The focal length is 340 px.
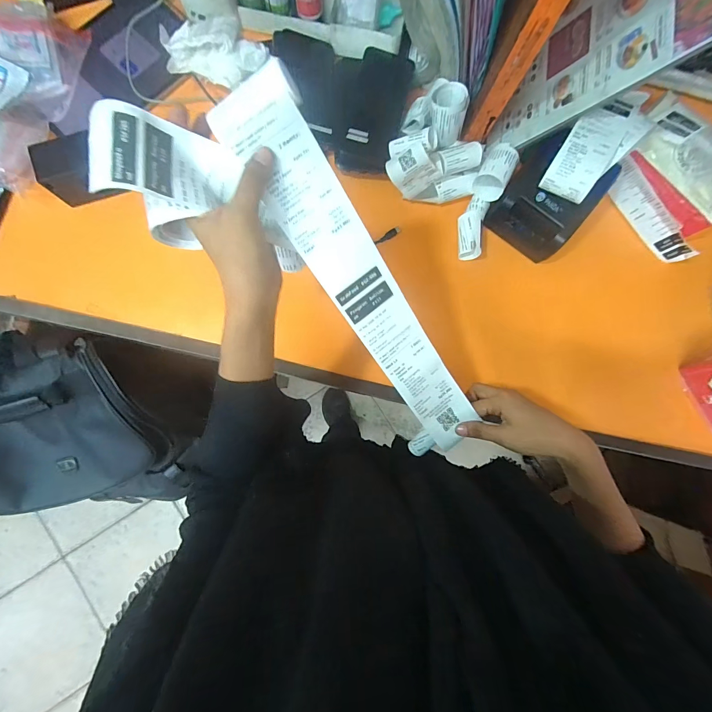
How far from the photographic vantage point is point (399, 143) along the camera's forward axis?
0.459 m

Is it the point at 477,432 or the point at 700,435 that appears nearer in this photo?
the point at 477,432

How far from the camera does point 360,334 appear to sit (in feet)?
1.034

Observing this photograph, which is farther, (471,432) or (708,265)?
(708,265)

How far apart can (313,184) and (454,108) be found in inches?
12.82

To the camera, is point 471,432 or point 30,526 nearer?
point 471,432

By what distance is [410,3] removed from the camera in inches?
16.34

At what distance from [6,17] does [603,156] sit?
79.0 centimetres

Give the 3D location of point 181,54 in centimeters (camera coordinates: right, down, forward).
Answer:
(-23.6, -40.7, 46.4)

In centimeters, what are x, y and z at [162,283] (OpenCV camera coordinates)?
(-30.3, -11.4, 53.8)

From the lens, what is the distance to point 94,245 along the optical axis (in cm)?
50.8

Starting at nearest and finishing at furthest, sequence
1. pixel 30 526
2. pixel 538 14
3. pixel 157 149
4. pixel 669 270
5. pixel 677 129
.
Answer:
1. pixel 157 149
2. pixel 538 14
3. pixel 677 129
4. pixel 669 270
5. pixel 30 526

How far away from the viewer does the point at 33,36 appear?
0.465 meters

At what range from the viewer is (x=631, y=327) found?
51.7 centimetres

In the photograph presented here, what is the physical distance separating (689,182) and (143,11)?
32.30 inches

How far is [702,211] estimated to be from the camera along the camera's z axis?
48.5cm

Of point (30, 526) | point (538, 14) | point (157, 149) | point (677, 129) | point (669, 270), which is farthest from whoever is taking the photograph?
point (30, 526)

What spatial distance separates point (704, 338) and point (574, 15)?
47.8 cm

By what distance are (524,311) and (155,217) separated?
0.479m

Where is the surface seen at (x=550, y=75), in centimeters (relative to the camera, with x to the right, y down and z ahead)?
(25.9, -37.3, 45.7)

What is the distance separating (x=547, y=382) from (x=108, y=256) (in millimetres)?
677

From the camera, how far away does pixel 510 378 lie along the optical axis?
19.36 inches

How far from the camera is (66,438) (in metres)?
0.515
